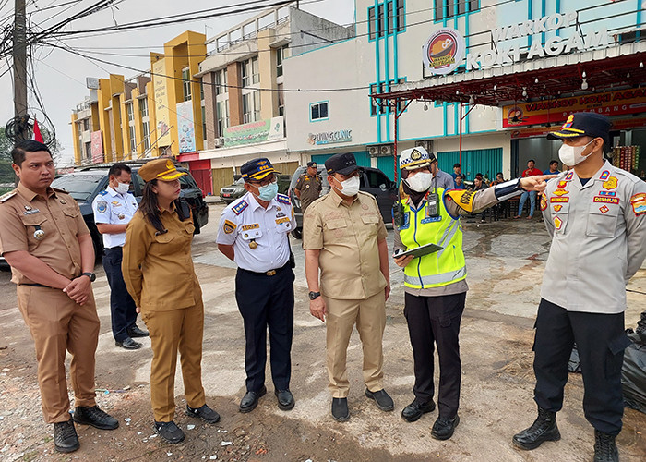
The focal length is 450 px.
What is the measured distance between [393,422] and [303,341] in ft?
5.50

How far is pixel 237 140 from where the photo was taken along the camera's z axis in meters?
27.3

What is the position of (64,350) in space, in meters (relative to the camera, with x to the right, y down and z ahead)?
(-1.68, 0.78, 2.91)

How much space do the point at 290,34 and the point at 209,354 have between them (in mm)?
22379

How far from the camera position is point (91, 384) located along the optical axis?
3.16 metres

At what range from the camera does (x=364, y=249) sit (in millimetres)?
3023

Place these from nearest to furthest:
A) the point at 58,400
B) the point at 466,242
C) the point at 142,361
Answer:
the point at 58,400 < the point at 142,361 < the point at 466,242

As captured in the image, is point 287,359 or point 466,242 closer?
point 287,359

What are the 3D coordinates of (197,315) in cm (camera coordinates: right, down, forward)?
(-85, 57, 304)

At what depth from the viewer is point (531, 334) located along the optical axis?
4.42 m

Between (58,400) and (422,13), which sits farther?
(422,13)

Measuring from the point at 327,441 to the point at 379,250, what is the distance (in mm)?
1288

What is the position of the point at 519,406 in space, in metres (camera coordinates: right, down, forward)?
(1.36, 1.21, 3.10)

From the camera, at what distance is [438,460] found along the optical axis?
8.43 ft

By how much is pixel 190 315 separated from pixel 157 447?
32.9 inches

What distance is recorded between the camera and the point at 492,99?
13148mm

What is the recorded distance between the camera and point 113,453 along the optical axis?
280cm

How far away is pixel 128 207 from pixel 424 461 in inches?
146

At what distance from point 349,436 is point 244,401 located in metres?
0.84

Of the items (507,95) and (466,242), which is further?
(507,95)

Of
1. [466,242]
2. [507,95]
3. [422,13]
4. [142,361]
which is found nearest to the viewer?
[142,361]

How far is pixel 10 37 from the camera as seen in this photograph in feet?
32.1

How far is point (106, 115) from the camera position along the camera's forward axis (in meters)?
41.5
